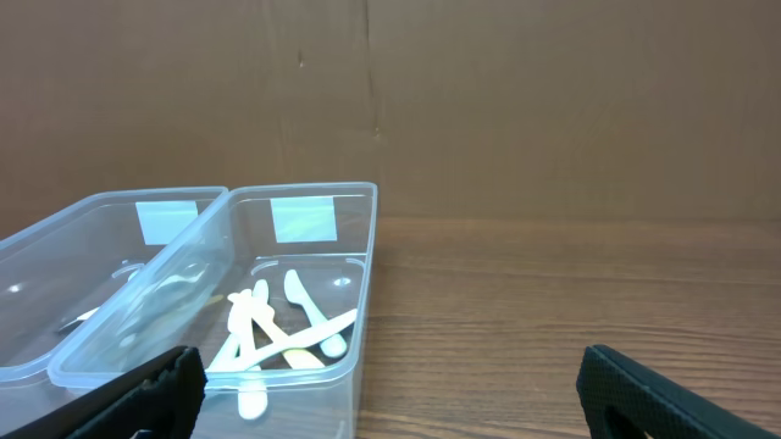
Before grasping the white plastic utensil at [334, 345], should you move the gripper right? Reply YES or NO. NO.
I'd like the distance from the camera to the white plastic utensil at [334, 345]. A rough figure will do. 36 centimetres.
